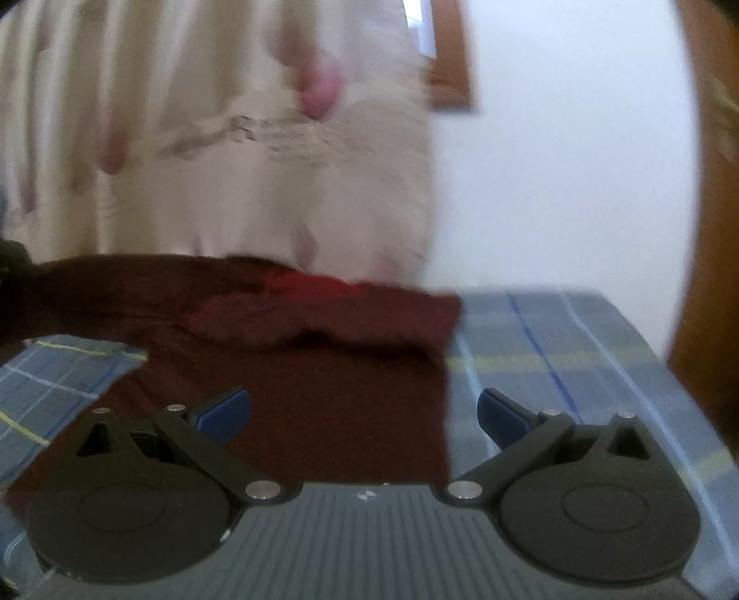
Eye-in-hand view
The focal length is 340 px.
From where the picture was taken, the point at (374, 156) is about 51.5 cm away.
Of the point at (415, 451) and the point at (488, 153), the more remote from the camera is the point at (488, 153).
The distance of the point at (544, 40) from the point at (374, 156) is about 37.1 cm.
Going straight from the point at (488, 153) to the point at (363, 75) covers 23.7 cm.
The point at (525, 311) sits 49.3 cm from the camera.
The photo places the point at (363, 75) at a depth of 45.6 cm.
